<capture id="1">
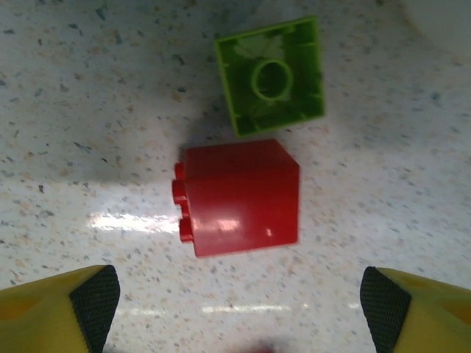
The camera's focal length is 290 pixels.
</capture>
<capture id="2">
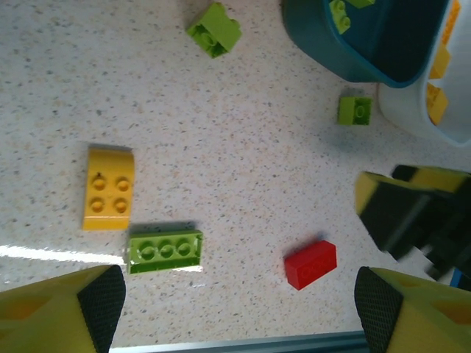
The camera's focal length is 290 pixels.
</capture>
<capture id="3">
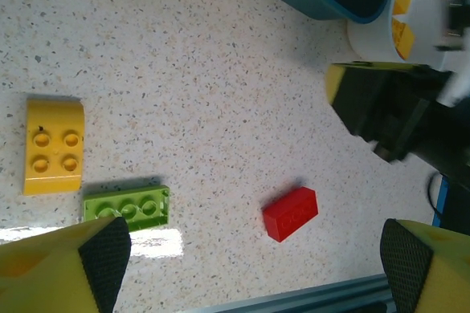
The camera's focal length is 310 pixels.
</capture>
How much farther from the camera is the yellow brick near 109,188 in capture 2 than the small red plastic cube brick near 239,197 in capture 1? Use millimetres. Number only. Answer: 110
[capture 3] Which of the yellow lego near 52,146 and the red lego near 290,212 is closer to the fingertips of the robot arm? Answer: yellow lego
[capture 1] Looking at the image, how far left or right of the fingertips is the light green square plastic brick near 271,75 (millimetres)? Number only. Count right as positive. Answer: +10
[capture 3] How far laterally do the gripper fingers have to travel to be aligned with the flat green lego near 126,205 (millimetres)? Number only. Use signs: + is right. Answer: -97
